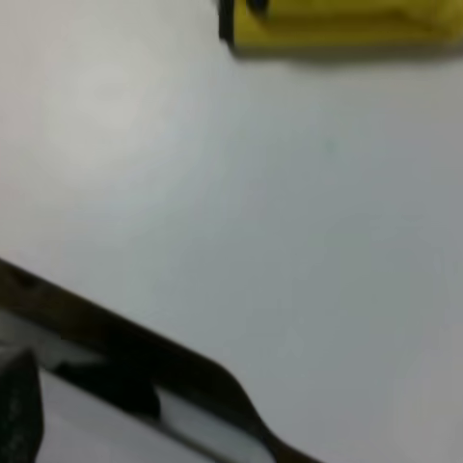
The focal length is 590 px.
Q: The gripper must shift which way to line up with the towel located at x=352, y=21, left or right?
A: right
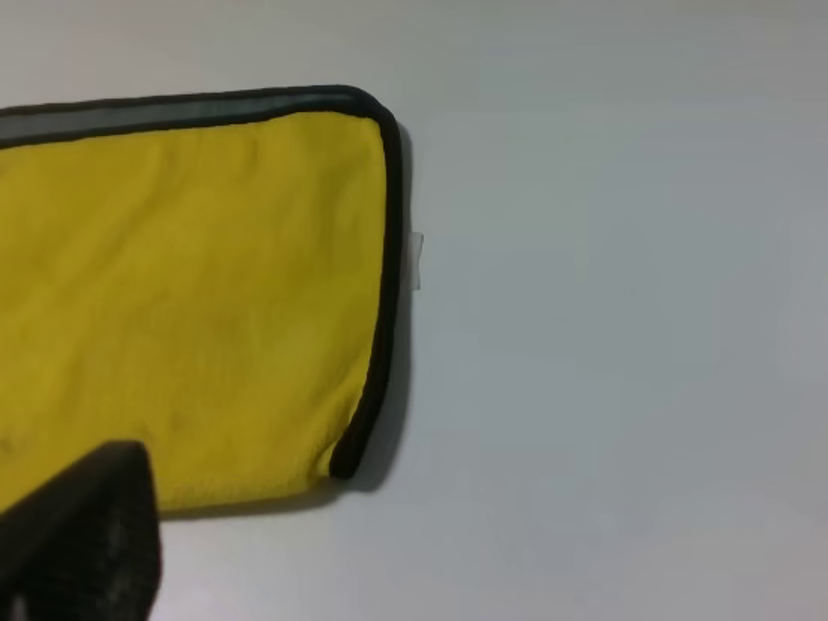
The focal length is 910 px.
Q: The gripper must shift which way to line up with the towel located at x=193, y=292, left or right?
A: left
